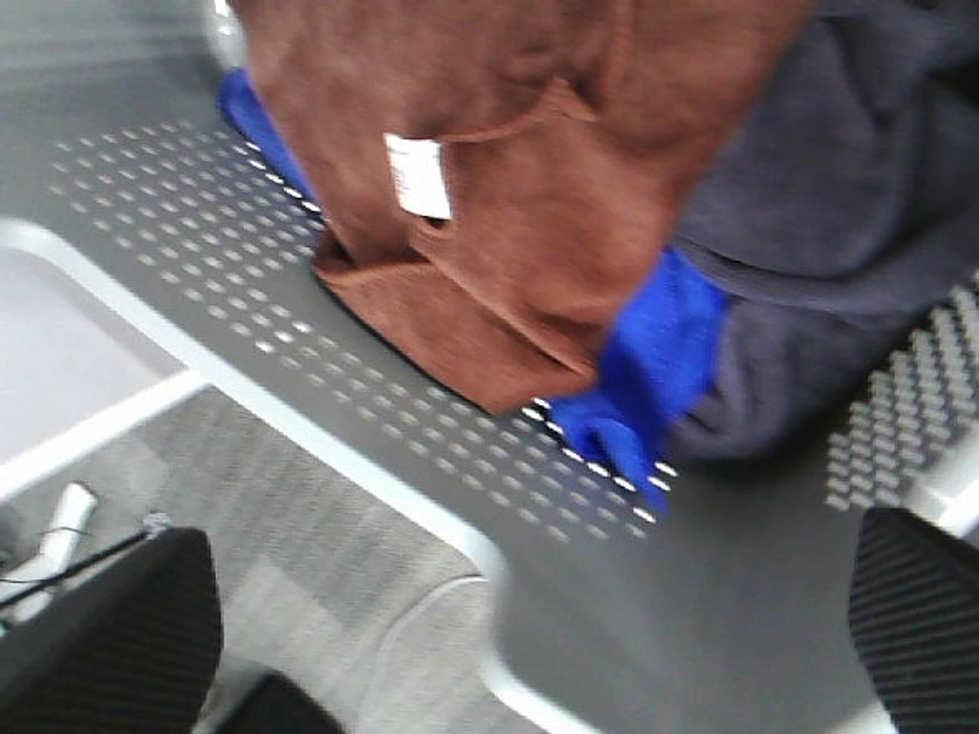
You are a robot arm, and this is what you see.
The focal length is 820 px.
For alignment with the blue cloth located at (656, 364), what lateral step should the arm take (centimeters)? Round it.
5 centimeters to the right
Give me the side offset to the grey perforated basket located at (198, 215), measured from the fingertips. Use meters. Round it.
0.12 meters to the left
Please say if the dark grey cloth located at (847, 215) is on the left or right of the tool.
Right
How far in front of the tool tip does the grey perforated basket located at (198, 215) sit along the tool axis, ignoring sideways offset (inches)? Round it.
Around 9 inches
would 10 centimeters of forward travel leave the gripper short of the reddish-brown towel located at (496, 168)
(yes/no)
Yes
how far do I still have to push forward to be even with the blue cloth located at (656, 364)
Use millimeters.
Around 175 millimeters
